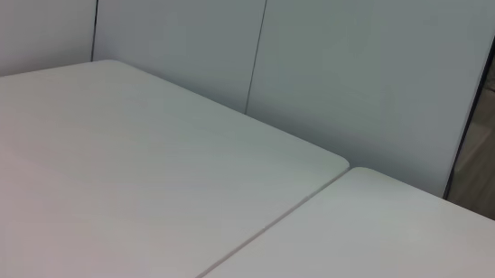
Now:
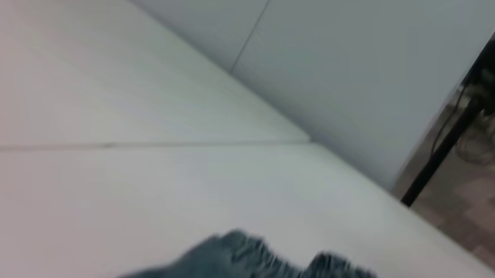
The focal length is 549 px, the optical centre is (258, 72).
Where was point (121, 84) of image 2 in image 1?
[147, 196]
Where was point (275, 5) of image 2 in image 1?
[270, 29]
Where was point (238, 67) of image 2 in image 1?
[253, 100]
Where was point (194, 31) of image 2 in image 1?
[197, 75]
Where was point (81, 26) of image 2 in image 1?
[86, 131]
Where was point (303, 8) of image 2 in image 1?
[300, 25]
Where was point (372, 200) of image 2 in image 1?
[435, 216]
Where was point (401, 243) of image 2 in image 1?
[481, 264]
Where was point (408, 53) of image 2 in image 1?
[424, 44]
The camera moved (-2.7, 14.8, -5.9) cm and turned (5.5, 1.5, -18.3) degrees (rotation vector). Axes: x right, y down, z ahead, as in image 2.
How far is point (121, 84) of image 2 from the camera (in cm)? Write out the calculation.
Same point in image 1: (147, 196)
Lens distortion: small
With the camera's turn undone = (147, 196) rotated by (-5.5, -1.5, 18.3) degrees = (86, 208)
Disparity in y = 208 - 84 = 124 px
Pixels from centre = 208 - 72 = 136 px
Depth = (focal length × move down - pixels from centre × move ahead) / disparity = (549 × 14.8 - 136 × (-5.9)) / 124 = (8125.2 - (-802.4)) / 124 = 8927.6 / 124 = 72.0 cm
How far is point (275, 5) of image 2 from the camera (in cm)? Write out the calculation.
Same point in image 1: (270, 29)
Lens distortion: small
With the camera's turn undone = (270, 29) rotated by (-5.5, -1.5, 18.3) degrees = (260, 85)
Disparity in y = 85 - 5 = 80 px
Pixels from centre = 85 - 72 = 13 px
Depth = (focal length × move down - pixels from centre × move ahead) / disparity = (549 × 14.8 - 13 × (-5.9)) / 80 = (8125.2 - (-76.7)) / 80 = 8201.9 / 80 = 102.5 cm
